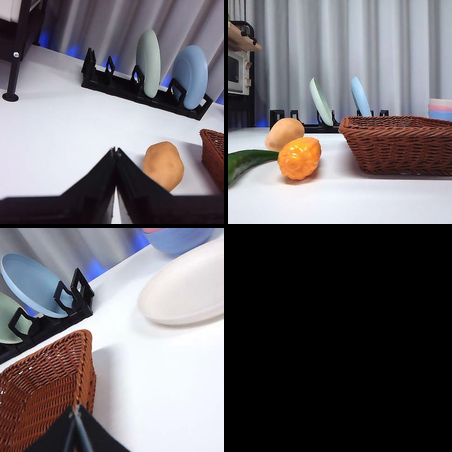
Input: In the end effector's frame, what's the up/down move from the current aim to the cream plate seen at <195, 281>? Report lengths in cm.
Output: 4.4 centimeters up.
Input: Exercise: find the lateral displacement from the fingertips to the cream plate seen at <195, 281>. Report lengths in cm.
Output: 19.5 centimeters to the right.
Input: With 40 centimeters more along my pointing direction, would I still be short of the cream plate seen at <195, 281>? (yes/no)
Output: No.
